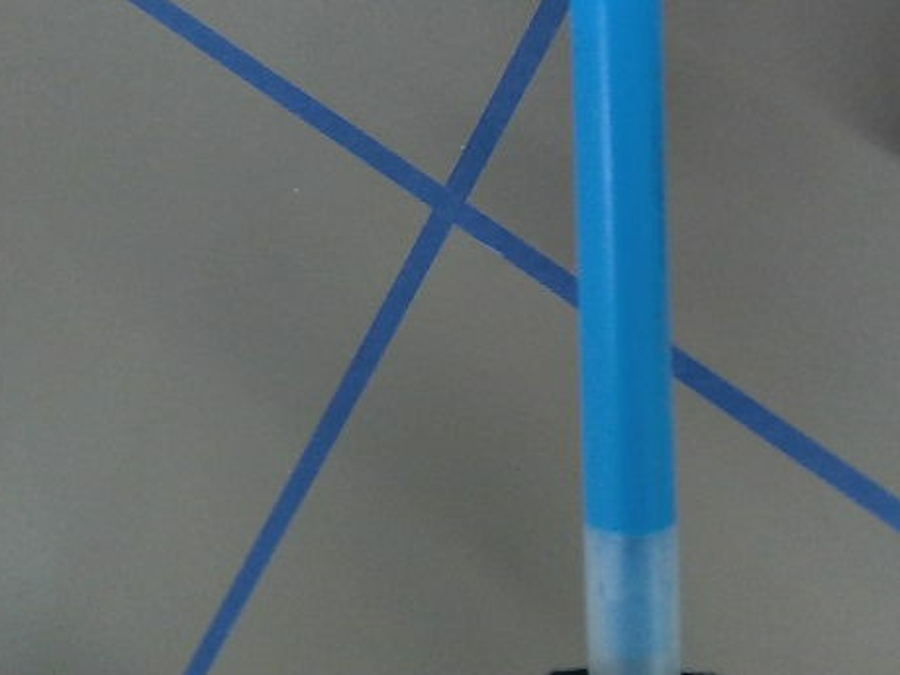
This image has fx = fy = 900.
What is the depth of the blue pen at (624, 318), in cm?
15.0
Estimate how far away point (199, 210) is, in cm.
38.4
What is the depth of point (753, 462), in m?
0.325
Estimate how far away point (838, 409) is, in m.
0.311
